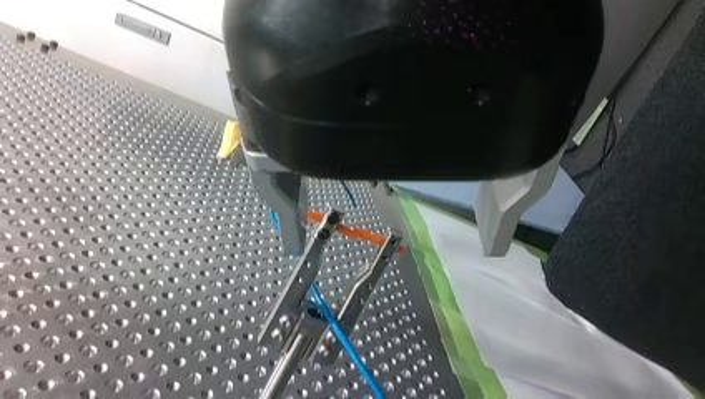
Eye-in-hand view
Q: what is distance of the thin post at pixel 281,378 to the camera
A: 0.203m.
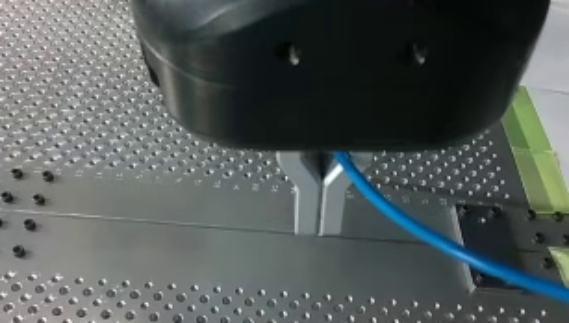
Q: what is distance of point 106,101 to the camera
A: 0.648m.
